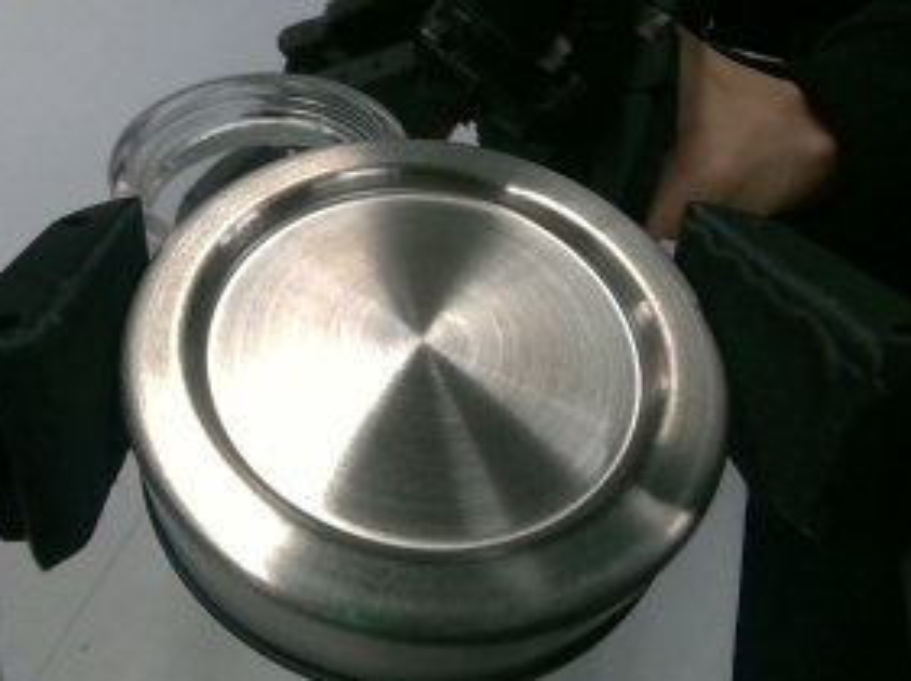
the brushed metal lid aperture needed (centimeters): 7.1
